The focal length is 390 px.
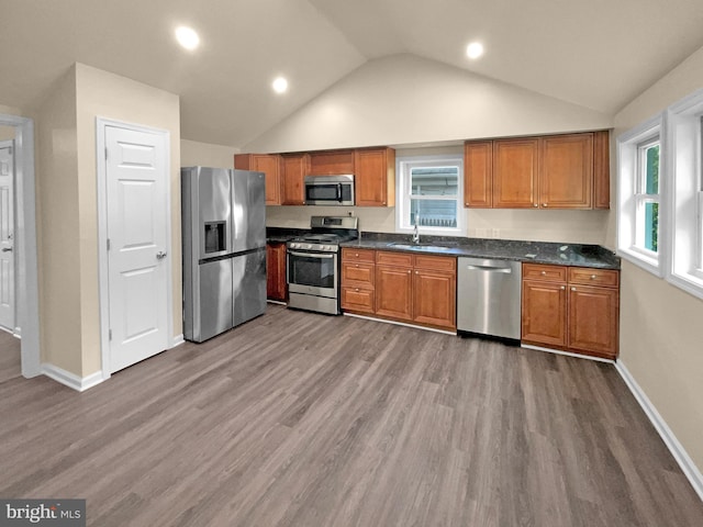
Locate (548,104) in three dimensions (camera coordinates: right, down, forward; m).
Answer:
(1.93, -1.56, 3.83)

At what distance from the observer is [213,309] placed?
4207mm

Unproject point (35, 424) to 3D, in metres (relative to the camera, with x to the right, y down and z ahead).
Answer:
(-2.11, 1.08, 2.62)

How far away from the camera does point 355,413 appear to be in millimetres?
2775

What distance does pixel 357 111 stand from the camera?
4871 millimetres

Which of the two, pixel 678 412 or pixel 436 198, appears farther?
pixel 436 198

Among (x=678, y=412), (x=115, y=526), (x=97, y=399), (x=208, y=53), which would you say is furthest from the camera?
(x=208, y=53)

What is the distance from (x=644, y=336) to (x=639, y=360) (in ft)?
0.70

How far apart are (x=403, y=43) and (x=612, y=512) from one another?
4334 millimetres

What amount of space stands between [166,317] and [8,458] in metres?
1.73

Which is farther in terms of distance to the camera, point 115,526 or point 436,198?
point 436,198

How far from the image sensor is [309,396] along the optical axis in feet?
9.84

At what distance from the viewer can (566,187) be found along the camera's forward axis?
3928mm

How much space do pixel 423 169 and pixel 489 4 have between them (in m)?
2.55

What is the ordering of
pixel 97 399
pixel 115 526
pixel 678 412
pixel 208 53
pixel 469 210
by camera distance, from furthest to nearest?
pixel 469 210
pixel 208 53
pixel 97 399
pixel 678 412
pixel 115 526

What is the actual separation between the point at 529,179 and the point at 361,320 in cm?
251

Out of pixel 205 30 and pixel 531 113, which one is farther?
pixel 531 113

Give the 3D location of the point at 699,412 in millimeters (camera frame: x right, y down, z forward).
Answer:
(1829, 783, 2059)

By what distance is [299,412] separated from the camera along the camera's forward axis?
109 inches

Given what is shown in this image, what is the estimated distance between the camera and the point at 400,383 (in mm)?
3234

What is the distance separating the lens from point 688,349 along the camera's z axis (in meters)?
2.20

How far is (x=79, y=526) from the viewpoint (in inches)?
70.9

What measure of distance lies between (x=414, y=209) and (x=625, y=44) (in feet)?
9.85
